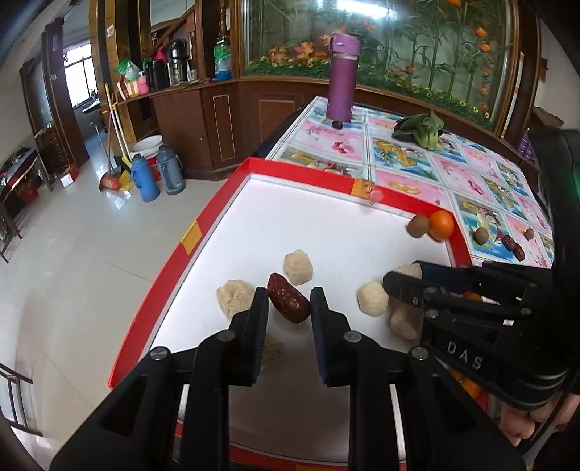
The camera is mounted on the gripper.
### Report the depth value at pixel (440, 309). A rough figure will do.
4 inches

### Need the farther of pixel (132, 198) and pixel (359, 124) from the camera.
pixel (132, 198)

### Measured from the camera, is pixel (292, 79) farther than pixel (409, 312)? Answer yes or no.
yes

### distance pixel (195, 130) and pixel (292, 79)
A rough figure will do.
28 inches

### What is the Euclidean distance between pixel (132, 198) and pixel (164, 100)? A rough figure will do.
32 inches

### I'm wondering how far pixel (440, 309) is from pixel (409, 312). A rough figure will do.
2 inches

### Can you tell how far pixel (195, 130) is from the camera? A rough figure will do.
50 inches

